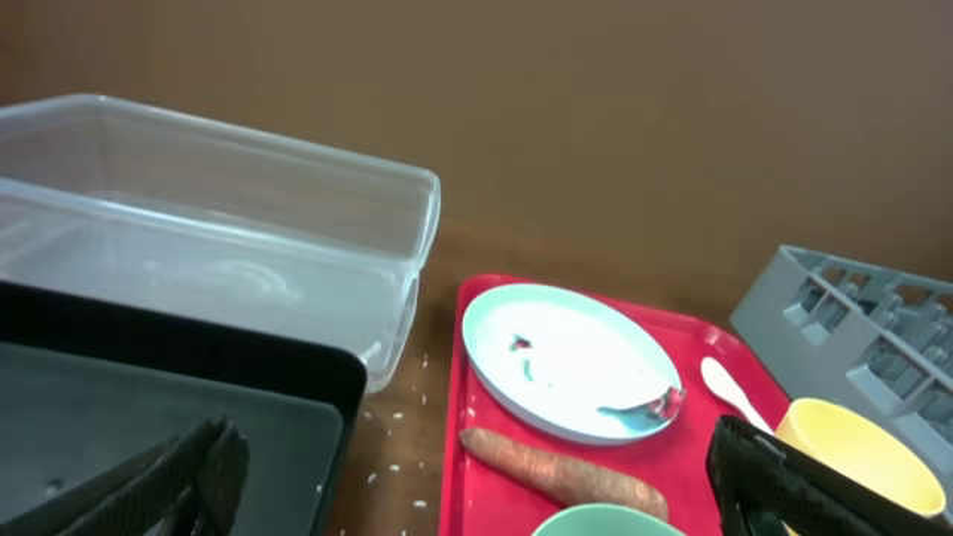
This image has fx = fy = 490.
> Does the end effector have to travel left to line up with the bowl near (825,431)? Write 1 for yes and 0 for no.
0
> The bowl near (825,431): still ahead of the fingertips after they advance 200 mm in the direction they face? Write 1 for yes and 0 for no.
0
> Does the white spoon near (722,386) appear on the right-hand side relative to the gripper? Write 1 for yes and 0 for no.
1
> what's the forward distance to the white spoon near (722,386) from the fingertips along the gripper's axis
266 mm.
